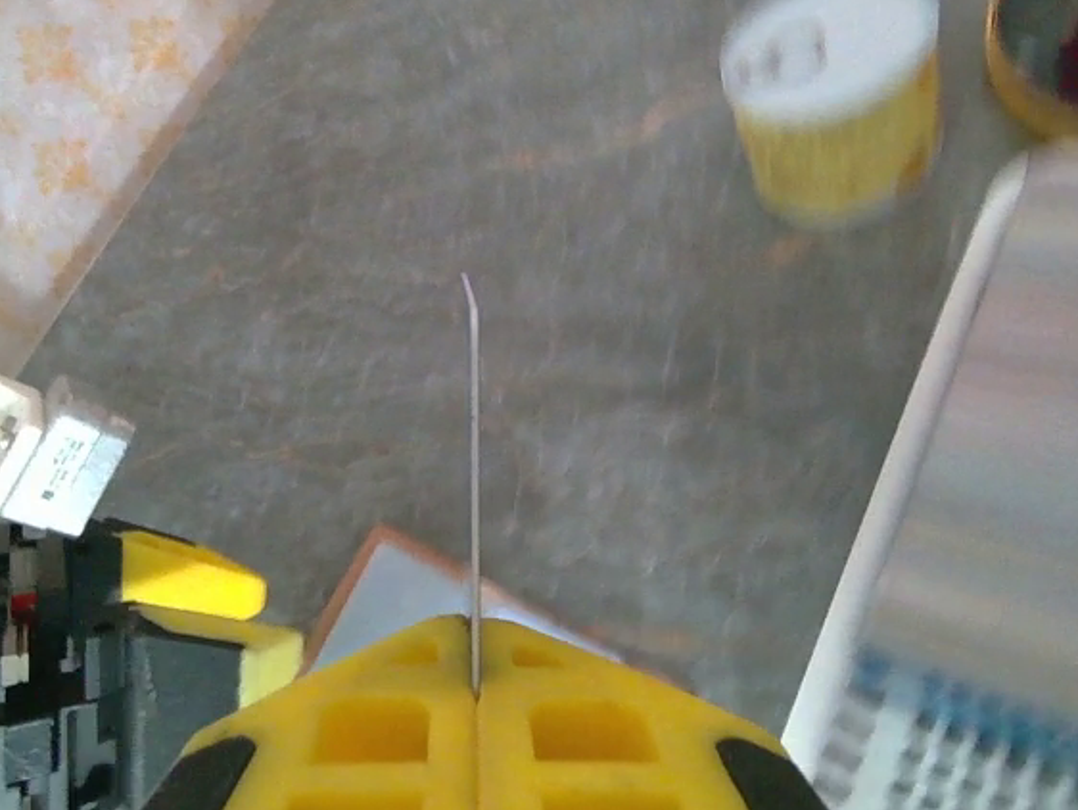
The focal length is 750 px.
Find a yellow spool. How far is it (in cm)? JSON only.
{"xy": [831, 68], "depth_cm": 27.1}
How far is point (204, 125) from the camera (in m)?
0.641
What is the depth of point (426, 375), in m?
0.385
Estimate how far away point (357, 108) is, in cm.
53.2
